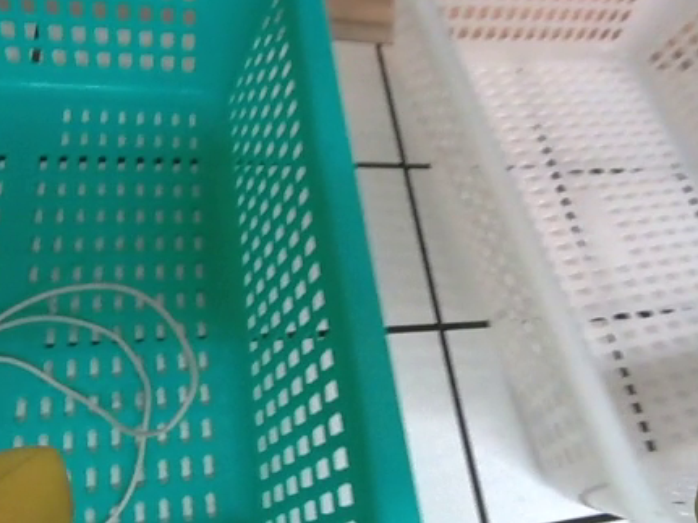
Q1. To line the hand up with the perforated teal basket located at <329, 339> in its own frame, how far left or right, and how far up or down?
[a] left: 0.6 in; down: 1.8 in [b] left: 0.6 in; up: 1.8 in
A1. a

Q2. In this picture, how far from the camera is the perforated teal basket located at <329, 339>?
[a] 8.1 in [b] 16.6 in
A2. a

